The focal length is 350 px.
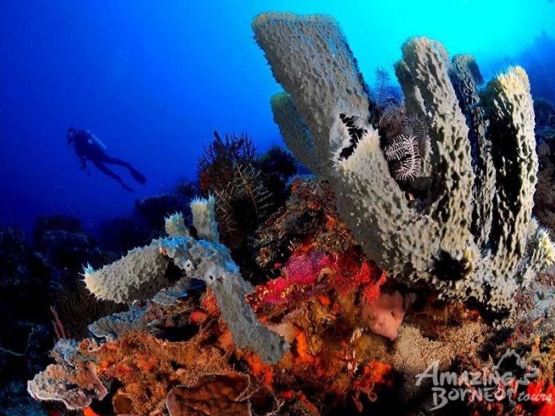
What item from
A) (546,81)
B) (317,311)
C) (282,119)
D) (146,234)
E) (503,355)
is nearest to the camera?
(503,355)

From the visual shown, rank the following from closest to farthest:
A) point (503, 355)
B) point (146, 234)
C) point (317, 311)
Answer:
point (503, 355) < point (317, 311) < point (146, 234)

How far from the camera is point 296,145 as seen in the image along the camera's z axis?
3.95m

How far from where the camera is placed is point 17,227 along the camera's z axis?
383 inches

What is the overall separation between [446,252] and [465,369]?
952mm

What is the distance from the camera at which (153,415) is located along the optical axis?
2836mm

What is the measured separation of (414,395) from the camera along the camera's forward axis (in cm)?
281

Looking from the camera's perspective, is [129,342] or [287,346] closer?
[287,346]

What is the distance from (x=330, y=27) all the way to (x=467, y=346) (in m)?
2.96

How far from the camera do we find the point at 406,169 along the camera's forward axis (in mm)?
2509

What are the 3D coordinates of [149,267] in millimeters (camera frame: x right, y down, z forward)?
(-911, 424, 2512)

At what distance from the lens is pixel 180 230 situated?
10.00 ft

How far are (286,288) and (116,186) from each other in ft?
276

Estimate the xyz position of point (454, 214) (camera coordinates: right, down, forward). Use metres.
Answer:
(1.13, 0.04, 2.24)

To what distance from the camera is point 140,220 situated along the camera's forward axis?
15949 millimetres

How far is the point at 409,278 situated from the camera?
93.0 inches

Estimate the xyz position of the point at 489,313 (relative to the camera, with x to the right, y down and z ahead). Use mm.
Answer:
(1611, 796, 2668)

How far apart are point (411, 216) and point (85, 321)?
5701 mm

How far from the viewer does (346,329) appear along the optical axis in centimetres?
295

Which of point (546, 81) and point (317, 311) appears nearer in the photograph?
point (317, 311)

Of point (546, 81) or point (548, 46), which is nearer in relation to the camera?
point (546, 81)

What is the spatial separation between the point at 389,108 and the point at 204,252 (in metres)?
1.87

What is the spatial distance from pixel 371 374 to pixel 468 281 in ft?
3.93
